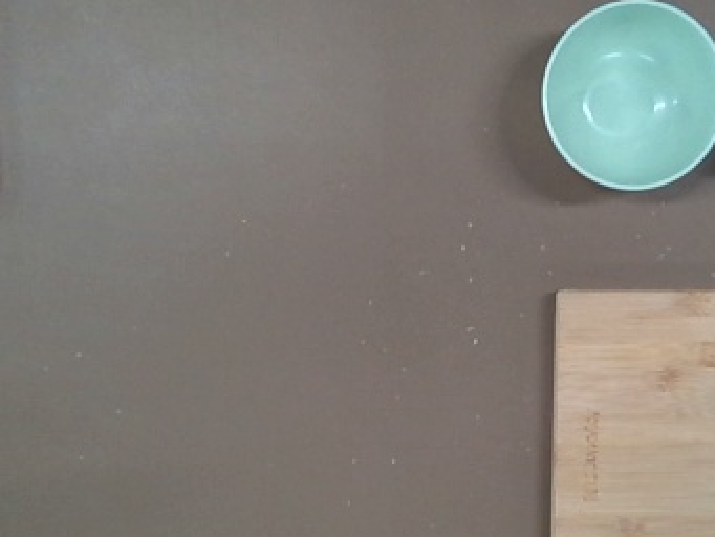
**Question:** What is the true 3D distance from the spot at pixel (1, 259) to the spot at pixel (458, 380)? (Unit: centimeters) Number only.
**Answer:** 34.2

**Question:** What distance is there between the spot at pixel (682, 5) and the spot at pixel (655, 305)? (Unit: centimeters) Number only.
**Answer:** 21.0

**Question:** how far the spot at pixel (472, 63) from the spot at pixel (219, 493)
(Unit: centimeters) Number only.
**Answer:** 36.6

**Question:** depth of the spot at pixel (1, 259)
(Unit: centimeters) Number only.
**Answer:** 62.6

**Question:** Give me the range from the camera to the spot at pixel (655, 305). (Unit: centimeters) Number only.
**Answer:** 55.0

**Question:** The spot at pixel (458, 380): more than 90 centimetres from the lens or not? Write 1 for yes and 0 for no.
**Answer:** 0

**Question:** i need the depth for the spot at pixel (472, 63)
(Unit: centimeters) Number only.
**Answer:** 56.8

